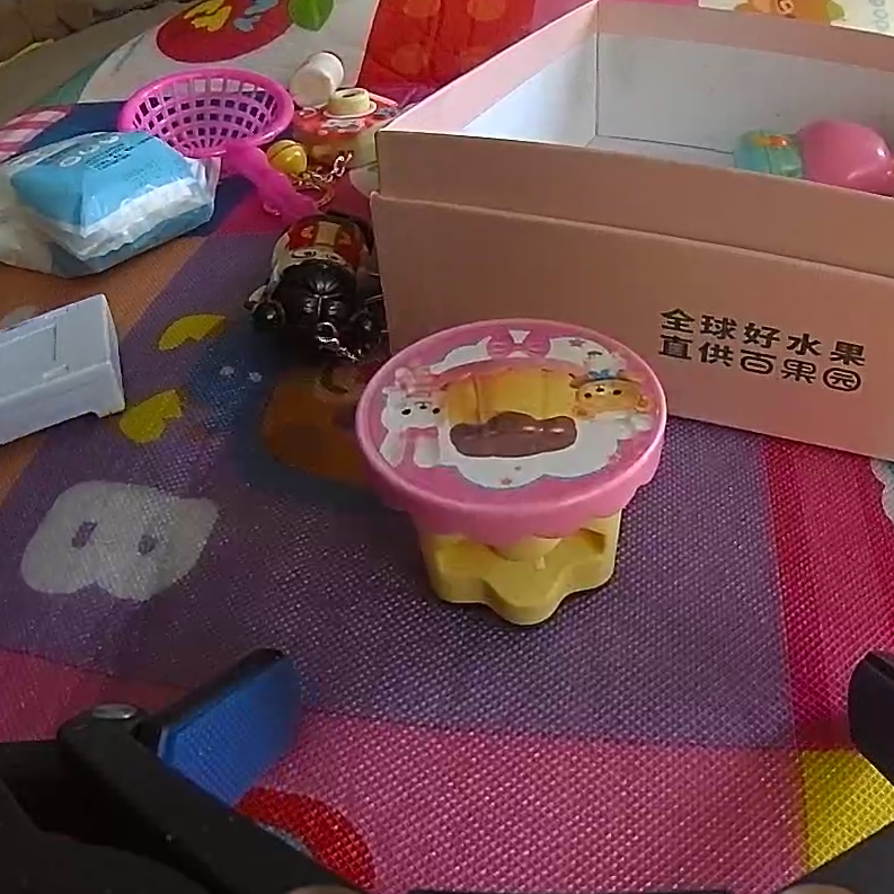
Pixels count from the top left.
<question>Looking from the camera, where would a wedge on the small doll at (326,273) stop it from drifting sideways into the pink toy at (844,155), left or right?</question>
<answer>Right.</answer>
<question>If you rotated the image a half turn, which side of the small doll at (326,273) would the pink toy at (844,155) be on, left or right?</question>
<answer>Left.</answer>
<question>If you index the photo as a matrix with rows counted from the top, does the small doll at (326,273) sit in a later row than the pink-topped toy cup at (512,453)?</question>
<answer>No.</answer>
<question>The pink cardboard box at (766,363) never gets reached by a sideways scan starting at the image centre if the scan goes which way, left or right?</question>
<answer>Left.</answer>
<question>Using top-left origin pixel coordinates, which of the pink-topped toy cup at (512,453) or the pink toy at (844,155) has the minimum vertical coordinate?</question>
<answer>The pink toy.</answer>
